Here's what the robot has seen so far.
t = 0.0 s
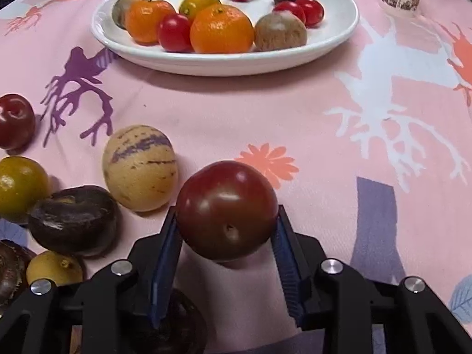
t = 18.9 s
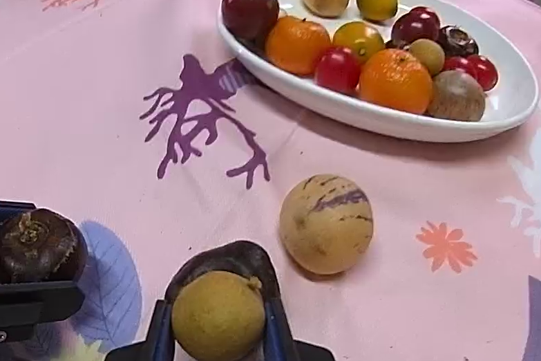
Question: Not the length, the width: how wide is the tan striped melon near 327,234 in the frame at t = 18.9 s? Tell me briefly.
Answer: About 39 mm across.

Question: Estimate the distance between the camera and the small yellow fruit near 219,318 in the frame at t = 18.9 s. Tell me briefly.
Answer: Maybe 104 mm.

